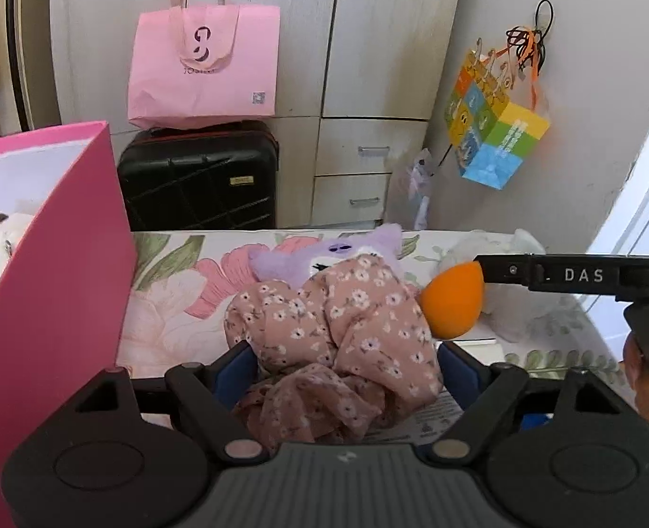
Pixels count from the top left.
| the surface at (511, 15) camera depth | 23.0 inches |
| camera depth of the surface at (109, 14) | 21.1 inches |
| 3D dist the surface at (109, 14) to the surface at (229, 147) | 18.2 inches |
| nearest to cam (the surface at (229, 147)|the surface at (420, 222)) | the surface at (229, 147) |
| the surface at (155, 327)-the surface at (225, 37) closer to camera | the surface at (155, 327) |
